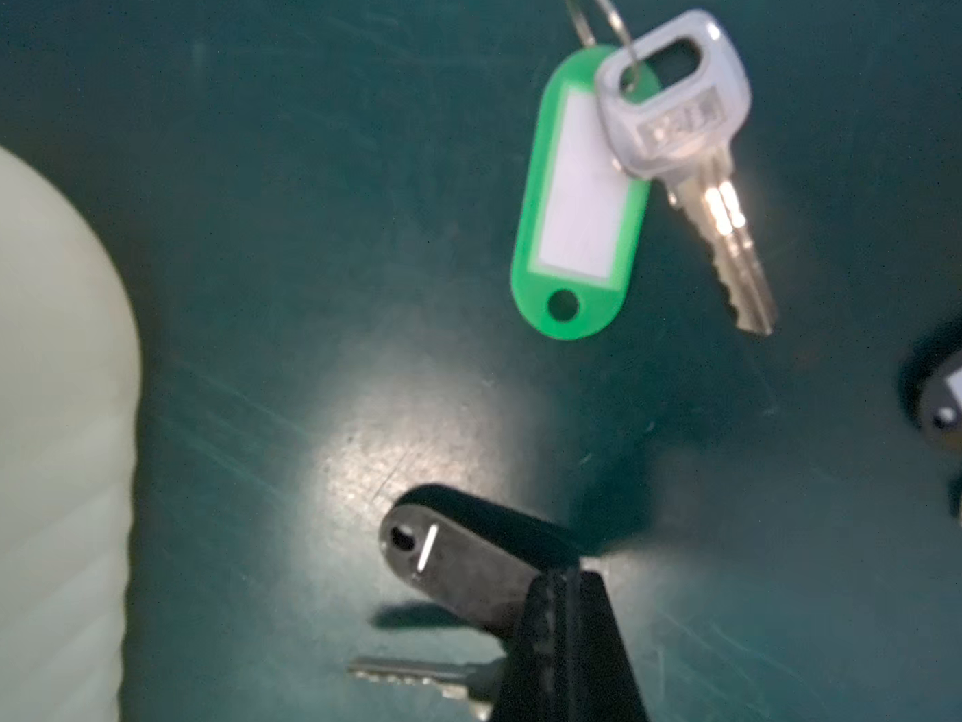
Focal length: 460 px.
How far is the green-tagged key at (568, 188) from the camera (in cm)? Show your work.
True size ~ 2.2 cm
Endpoints: (526, 181), (647, 203)
Apparent size = sqrt((647 - 526)**2 + (203 - 181)**2) = 123 px
Distance = focal length * true size / apparent size = 460 * 2.2 / 123 = 8.2 cm
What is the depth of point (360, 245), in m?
0.094
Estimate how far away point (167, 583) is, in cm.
11.9
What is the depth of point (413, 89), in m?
0.086
